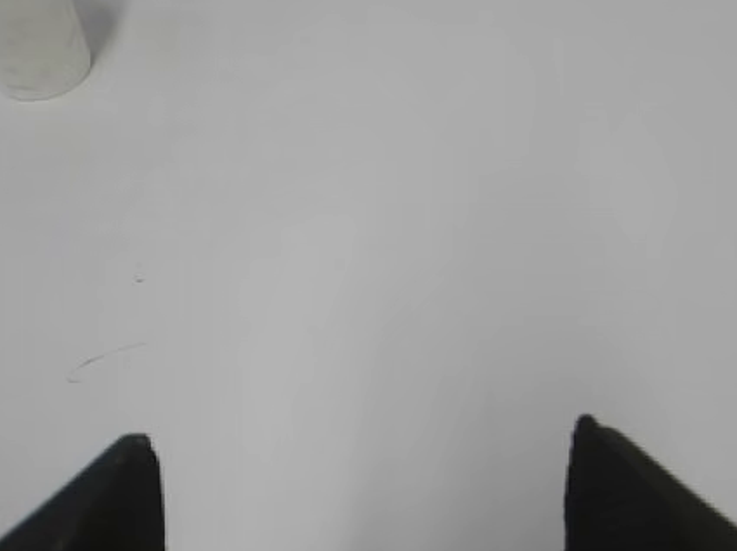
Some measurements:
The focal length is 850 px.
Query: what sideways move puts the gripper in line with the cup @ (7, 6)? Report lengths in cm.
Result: Just about 16.4 cm left.
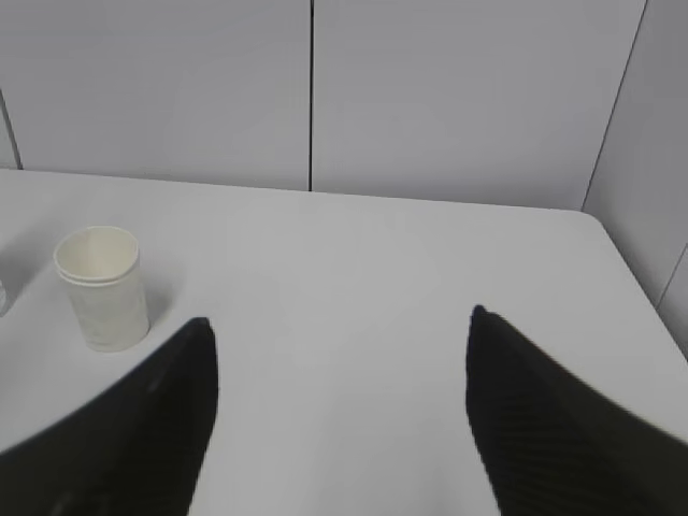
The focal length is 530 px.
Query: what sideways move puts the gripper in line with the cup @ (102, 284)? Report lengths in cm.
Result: Just about 18.1 cm left.
